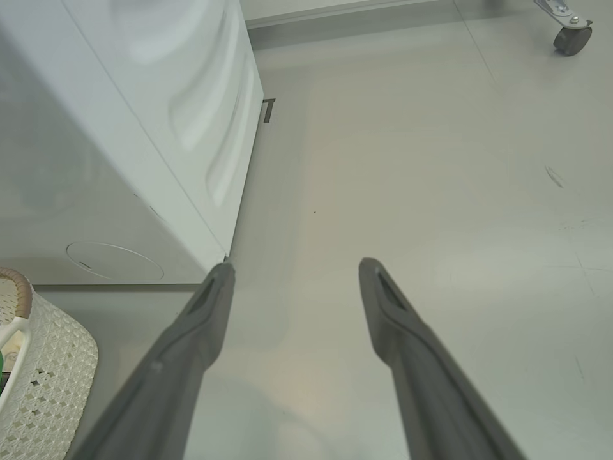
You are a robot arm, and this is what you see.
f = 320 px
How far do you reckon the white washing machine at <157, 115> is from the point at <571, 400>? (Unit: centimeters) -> Estimated: 47.4 centimetres.
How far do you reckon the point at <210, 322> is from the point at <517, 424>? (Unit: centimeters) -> Estimated: 34.9 centimetres.
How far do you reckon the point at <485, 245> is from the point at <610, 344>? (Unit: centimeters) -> Estimated: 15.6 centimetres.
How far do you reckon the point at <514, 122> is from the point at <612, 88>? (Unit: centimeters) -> Estimated: 19.9 centimetres.
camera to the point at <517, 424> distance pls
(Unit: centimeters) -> Somewhere near 29.8 centimetres.
